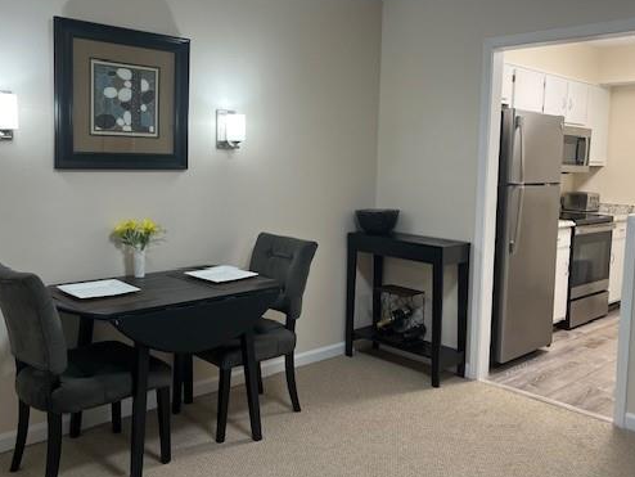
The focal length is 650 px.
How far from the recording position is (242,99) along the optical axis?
362cm

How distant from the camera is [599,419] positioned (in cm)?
337

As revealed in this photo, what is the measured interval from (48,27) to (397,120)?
2242 mm

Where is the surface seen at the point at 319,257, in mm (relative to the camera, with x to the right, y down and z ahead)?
(14, 123, 4165)

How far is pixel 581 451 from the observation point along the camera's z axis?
3015mm

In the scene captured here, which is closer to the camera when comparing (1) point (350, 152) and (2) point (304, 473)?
(2) point (304, 473)

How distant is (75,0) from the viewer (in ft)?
9.59

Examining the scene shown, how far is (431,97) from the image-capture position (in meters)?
4.07

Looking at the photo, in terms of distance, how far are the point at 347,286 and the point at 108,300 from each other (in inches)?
75.4

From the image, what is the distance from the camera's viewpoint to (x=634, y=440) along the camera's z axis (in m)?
3.14

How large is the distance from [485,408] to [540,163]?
1.64 metres

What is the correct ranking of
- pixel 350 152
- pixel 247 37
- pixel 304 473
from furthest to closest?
pixel 350 152 > pixel 247 37 > pixel 304 473

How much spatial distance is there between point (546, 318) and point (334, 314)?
58.2 inches

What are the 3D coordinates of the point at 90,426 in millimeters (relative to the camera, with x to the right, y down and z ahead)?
(-1092, 903, 3186)

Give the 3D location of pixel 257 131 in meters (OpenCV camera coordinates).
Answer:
(-0.34, -0.62, 3.73)

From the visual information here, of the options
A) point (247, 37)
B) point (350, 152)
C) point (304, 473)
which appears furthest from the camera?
point (350, 152)

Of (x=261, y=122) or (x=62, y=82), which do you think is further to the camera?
(x=261, y=122)

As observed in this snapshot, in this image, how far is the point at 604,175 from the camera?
5968 millimetres

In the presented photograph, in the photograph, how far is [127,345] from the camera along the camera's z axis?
120 inches

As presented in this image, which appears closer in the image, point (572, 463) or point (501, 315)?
point (572, 463)

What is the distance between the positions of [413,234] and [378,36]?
1.36 metres

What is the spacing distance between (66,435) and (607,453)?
8.32 feet

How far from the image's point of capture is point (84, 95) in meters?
3.00
